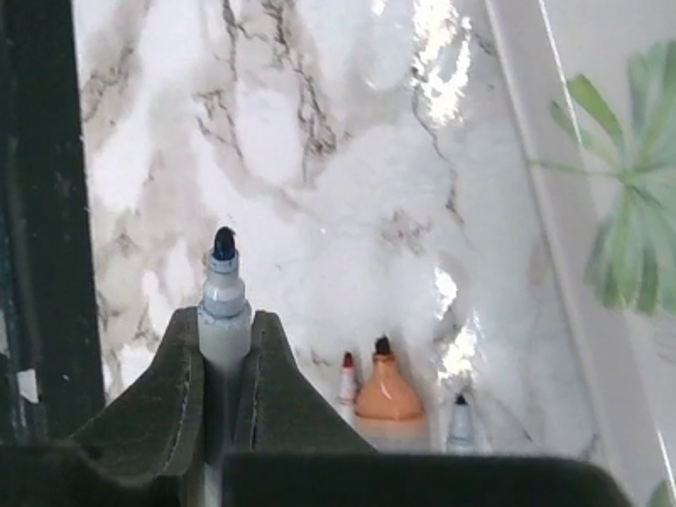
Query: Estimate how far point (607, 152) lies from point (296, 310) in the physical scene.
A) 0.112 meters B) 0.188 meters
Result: A) 0.112 meters
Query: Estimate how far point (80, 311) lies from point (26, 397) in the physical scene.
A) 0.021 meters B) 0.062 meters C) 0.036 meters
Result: B) 0.062 meters
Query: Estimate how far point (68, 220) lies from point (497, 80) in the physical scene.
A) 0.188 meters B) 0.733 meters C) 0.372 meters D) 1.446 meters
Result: A) 0.188 meters
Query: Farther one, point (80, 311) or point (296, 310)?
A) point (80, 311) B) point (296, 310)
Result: A) point (80, 311)
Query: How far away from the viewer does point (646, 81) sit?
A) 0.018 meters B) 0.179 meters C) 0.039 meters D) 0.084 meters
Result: B) 0.179 meters
